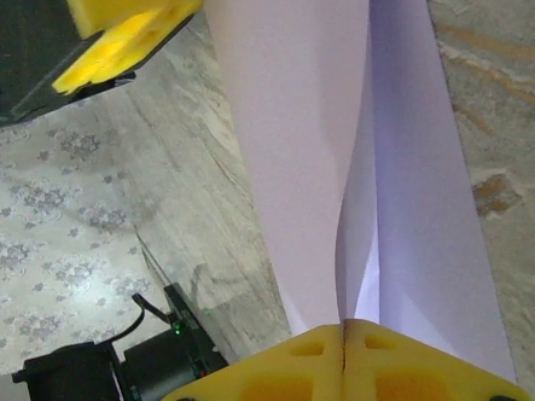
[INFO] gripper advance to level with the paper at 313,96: 37 mm
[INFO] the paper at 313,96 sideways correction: 7 mm left
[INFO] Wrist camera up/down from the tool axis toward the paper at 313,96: up
